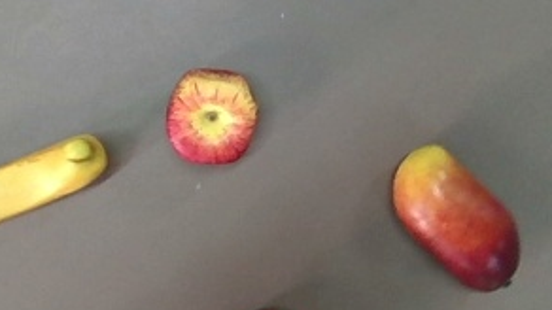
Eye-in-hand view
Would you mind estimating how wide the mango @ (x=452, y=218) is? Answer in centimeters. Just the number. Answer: 6.3
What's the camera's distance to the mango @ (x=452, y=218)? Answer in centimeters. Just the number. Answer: 52.6
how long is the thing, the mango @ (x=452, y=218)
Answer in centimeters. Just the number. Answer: 11.5
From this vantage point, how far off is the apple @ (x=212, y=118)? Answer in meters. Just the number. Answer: 0.509
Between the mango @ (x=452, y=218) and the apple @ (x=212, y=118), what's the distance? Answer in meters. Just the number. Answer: 0.189
